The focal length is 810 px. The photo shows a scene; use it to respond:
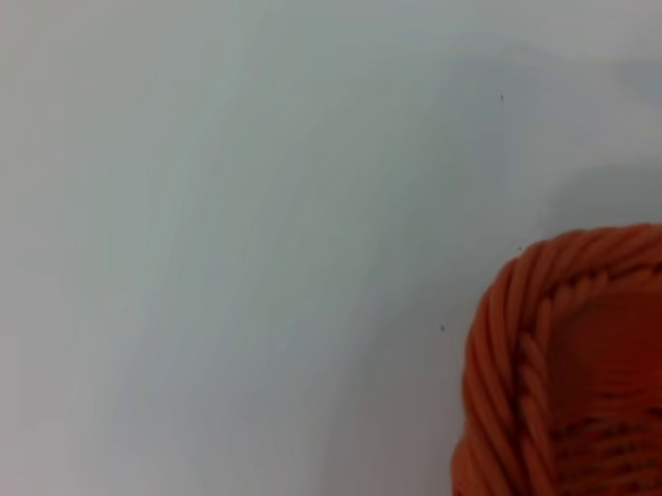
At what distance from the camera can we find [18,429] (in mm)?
249

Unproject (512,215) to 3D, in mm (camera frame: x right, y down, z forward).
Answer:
(65, -12, 294)

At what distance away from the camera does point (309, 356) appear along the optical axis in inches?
10.60

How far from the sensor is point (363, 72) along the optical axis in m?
0.303

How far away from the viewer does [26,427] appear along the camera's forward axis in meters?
0.249

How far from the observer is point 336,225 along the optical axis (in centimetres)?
28.4

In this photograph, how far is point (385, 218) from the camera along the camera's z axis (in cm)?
28.8

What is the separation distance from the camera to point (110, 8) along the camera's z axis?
0.291m

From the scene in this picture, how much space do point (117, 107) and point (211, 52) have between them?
1.58 inches

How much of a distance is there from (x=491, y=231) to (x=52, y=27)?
6.75 inches

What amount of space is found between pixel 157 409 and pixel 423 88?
15.1cm

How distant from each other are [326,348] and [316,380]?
0.037ft

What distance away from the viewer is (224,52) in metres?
0.294

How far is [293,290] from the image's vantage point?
0.899ft

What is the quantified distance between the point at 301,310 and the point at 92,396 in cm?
7.2

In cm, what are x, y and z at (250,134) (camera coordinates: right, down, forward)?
(-2.8, -4.0, 28.6)

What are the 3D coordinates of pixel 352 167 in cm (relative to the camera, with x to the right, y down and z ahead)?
(0.8, -2.9, 29.1)

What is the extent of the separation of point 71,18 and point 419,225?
0.473ft
